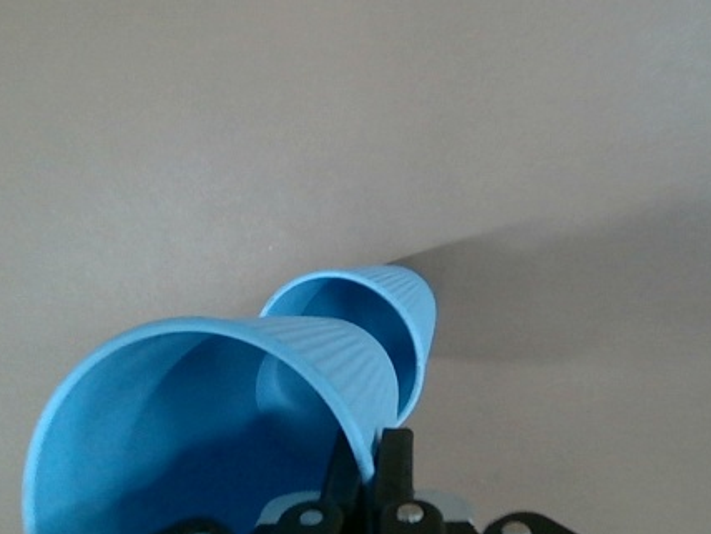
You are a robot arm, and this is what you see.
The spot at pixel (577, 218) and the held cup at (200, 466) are 0.251 meters apart.
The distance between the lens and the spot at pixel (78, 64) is 0.439 meters.
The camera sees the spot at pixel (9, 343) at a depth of 0.495 meters.
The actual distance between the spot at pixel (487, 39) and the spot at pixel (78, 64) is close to 0.272 meters.
